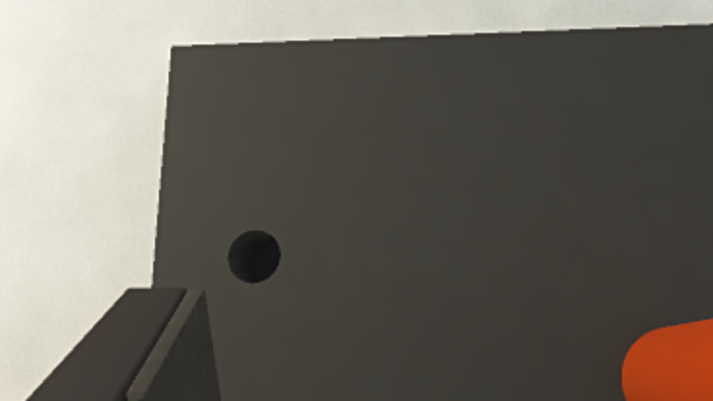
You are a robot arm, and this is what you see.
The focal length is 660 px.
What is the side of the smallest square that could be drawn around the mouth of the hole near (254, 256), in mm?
15 millimeters

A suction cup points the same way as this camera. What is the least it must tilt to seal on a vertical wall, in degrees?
73 degrees

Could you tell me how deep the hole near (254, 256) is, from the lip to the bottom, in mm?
22 millimeters

